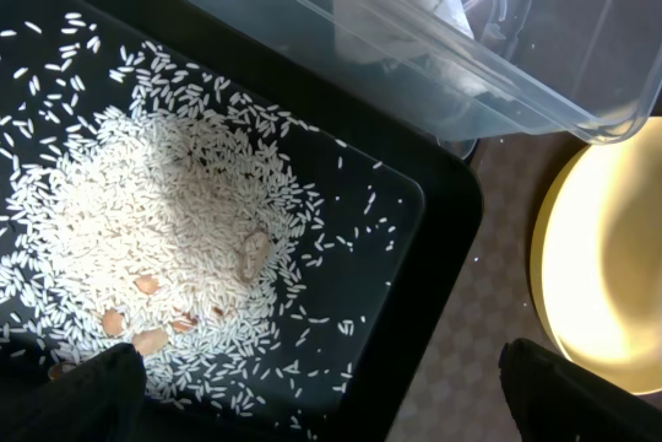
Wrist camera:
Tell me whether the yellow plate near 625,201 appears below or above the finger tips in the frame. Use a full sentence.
The yellow plate near 625,201 appears above the finger tips in the frame.
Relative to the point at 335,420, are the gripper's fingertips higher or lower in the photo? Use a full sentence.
The gripper's fingertips are higher in the photo.
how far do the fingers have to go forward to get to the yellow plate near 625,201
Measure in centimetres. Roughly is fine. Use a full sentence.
The yellow plate near 625,201 lies ahead of the gripper tips, along the gripper axis, by 18 cm.
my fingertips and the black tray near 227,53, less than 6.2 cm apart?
no
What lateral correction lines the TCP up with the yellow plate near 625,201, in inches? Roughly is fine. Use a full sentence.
Measured sideways from the fingers, the position of the yellow plate near 625,201 is 8 in right.
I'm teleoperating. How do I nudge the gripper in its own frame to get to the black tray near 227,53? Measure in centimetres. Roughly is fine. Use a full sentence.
Measured from the fingertips in the gripper's own frame, the black tray near 227,53 lies 4 cm left, 6 cm up and 13 cm forward.
